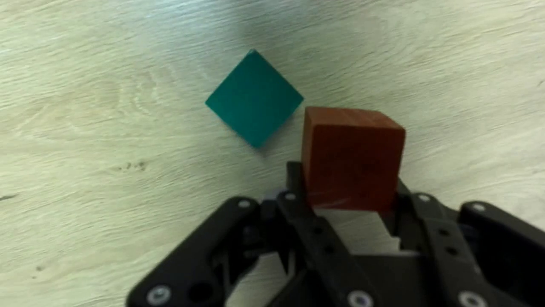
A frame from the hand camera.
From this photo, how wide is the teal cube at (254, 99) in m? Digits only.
0.051
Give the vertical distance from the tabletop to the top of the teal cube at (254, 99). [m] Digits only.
0.054
